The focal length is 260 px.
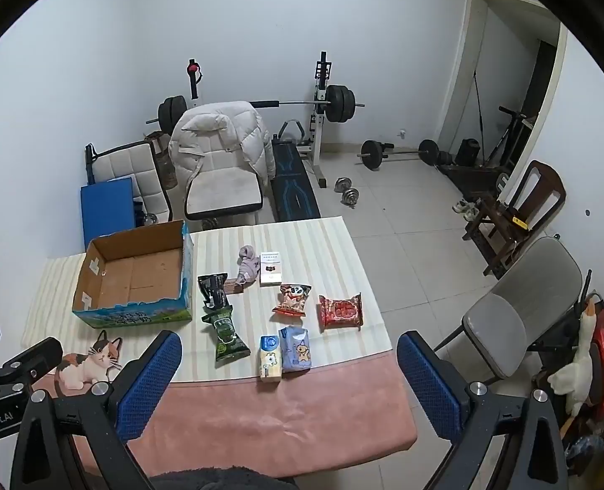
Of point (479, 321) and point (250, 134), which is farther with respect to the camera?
point (250, 134)

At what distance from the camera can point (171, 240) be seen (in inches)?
27.42

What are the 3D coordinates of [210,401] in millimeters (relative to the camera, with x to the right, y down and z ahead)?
(-200, 344, 467)

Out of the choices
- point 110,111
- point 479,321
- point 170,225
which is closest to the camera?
point 170,225

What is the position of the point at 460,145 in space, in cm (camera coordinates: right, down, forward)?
(200.2, -127.0, 264.0)

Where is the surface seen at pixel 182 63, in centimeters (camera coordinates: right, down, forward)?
(-94.9, -151.3, 155.9)

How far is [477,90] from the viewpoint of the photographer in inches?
79.49

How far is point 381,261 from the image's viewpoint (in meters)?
1.674

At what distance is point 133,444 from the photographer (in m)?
0.359

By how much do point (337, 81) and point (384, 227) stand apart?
1390mm

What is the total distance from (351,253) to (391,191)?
1651mm

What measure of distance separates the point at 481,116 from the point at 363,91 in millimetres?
1631

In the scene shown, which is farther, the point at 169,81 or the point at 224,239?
the point at 169,81

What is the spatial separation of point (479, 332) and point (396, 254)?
2.889 feet

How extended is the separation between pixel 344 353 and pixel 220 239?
494mm

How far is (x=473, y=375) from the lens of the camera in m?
1.154

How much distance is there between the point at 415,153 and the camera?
2727 millimetres

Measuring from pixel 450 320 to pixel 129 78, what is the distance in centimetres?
282.8

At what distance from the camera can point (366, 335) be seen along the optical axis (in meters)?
0.602

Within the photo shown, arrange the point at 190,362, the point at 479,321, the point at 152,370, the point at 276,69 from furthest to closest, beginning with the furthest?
the point at 276,69 > the point at 479,321 > the point at 190,362 > the point at 152,370

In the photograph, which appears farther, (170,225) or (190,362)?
(170,225)

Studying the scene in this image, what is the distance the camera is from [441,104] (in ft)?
7.402

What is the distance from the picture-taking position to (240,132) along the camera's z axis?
1.373 metres
